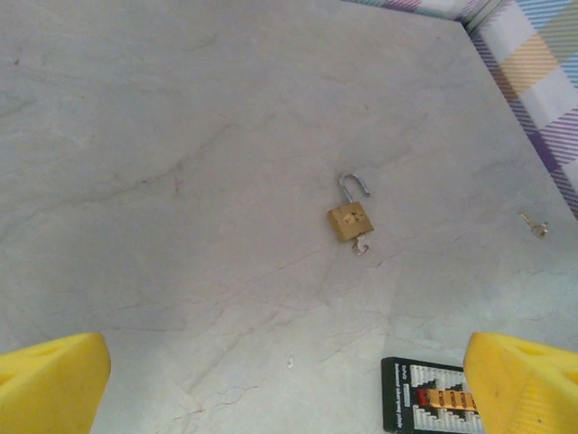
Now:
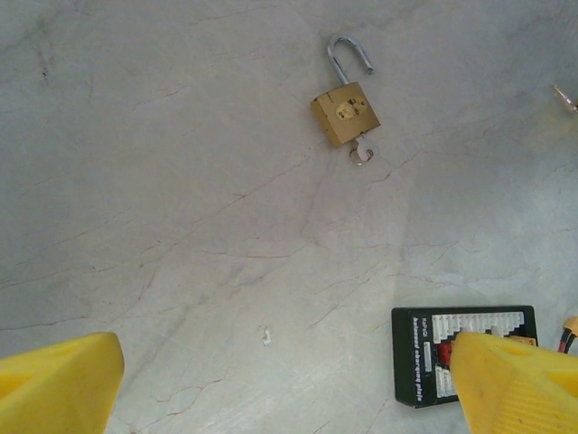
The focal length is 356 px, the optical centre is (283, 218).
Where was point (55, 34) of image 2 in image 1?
[184, 169]
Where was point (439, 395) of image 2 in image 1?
[416, 427]
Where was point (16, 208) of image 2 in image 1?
[153, 261]
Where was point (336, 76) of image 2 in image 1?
[344, 197]
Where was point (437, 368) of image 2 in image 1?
[414, 406]
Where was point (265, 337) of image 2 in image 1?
[289, 363]
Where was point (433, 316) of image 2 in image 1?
[412, 366]
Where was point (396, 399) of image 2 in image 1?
[384, 428]
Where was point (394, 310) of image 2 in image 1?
[383, 359]
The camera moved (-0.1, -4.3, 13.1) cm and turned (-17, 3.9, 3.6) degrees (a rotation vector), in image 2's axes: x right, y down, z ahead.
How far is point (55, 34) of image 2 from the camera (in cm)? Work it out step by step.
In image 1: (184, 169)
Lens distortion: small
With the camera's turn undone = (184, 169) rotated by (17, -3.9, -3.6) degrees = (140, 59)
Parallax in x = 140 - 55 = 85 px
Pixels from centre = 140 - 283 = -143 px
Depth = (focal length * move right - pixels from centre * move ahead) / parallax = (356 * (-0.1) - (-143) * 13.1) / 85 = (-35.6 - (-1873.3)) / 85 = 1837.7 / 85 = 21.6 cm
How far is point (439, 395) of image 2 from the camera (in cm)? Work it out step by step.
In image 1: (416, 427)
Lens distortion: small
With the camera's turn undone = (416, 427) rotated by (17, -3.9, -3.6) degrees = (384, 294)
Parallax in y = 294 - 395 = -101 px
Pixels from centre = 294 - 218 = 76 px
Depth = (focal length * move down - pixels from centre * move ahead) / parallax = (356 * (-4.3) - 76 * 13.1) / (-101) = (-1530.8 - 995.6) / (-101) = -2526.4 / (-101) = 25.0 cm
